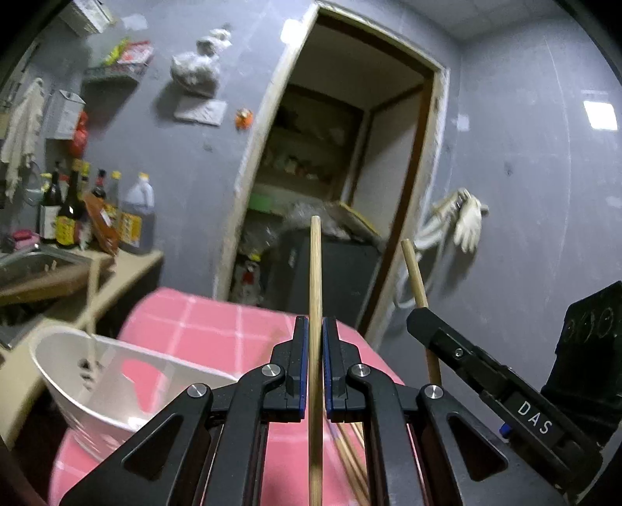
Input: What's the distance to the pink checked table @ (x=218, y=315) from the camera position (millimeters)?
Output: Maybe 437 mm.
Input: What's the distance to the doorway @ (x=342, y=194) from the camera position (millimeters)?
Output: Maybe 2093 mm.
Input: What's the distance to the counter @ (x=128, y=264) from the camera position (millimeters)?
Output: Maybe 529 mm.
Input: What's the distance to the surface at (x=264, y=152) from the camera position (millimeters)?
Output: Maybe 1903 mm.
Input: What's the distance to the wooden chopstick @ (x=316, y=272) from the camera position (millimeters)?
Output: Maybe 146 mm.
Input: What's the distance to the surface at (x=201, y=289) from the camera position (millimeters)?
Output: Maybe 801 mm.
